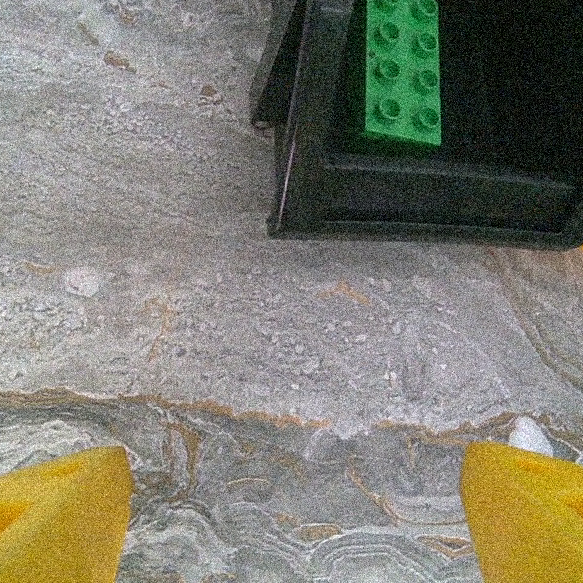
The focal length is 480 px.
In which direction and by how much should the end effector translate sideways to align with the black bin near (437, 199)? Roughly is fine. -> Just about 47 mm right.
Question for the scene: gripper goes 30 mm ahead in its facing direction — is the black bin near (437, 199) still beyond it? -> Yes
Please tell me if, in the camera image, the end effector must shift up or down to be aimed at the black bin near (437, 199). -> It's up.
